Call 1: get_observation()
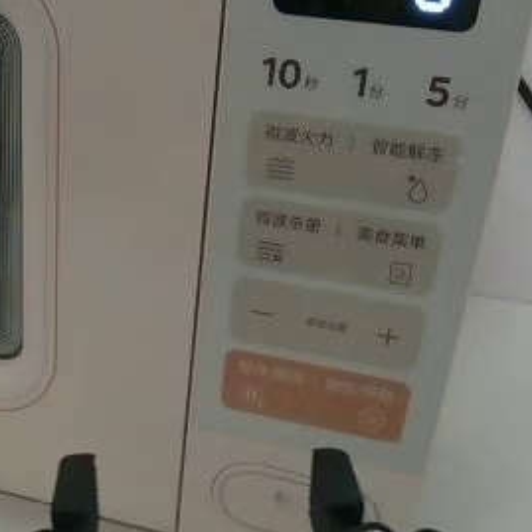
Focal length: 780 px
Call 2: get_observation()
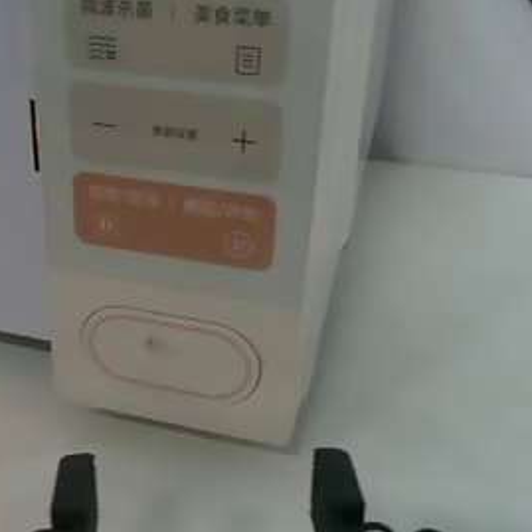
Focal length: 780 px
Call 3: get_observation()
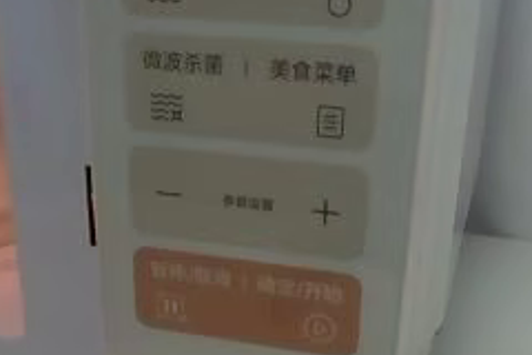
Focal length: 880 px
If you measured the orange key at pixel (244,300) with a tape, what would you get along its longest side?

About 6 cm.

